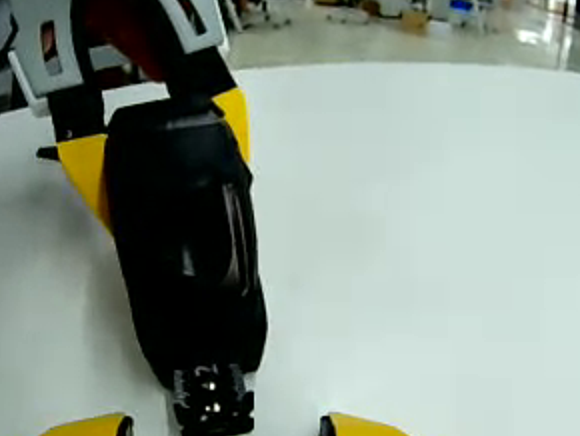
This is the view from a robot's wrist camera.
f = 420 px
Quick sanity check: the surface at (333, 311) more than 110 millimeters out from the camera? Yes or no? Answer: Yes
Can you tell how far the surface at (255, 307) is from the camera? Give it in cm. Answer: 14.7 centimeters
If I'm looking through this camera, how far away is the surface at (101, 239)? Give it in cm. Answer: 23.0 centimeters
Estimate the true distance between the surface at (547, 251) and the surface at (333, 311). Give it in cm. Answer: 14.4 centimeters
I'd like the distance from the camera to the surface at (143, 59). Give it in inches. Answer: 7.8 inches
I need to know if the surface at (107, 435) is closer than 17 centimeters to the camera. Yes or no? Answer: Yes
